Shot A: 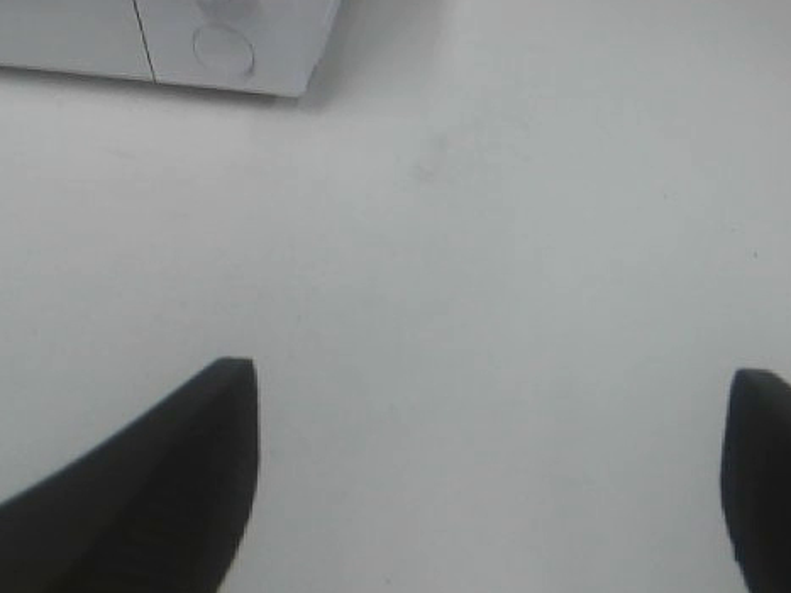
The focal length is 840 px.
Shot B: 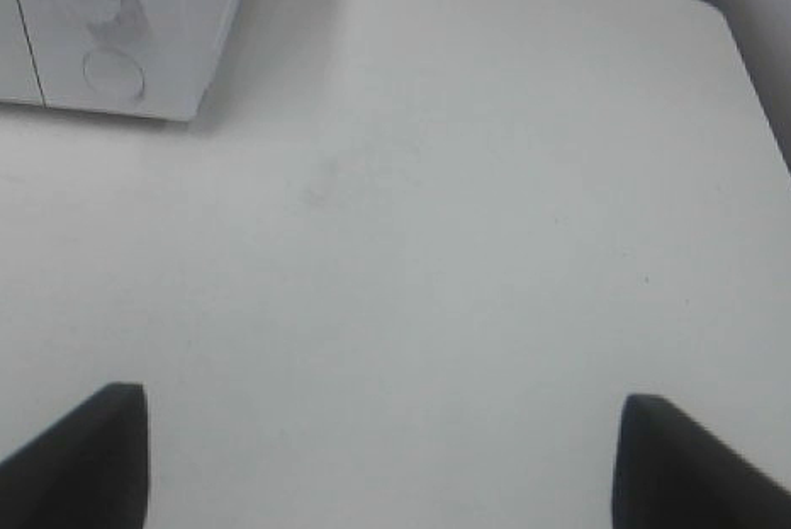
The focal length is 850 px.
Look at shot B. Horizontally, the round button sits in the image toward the left.
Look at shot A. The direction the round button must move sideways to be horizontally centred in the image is right.
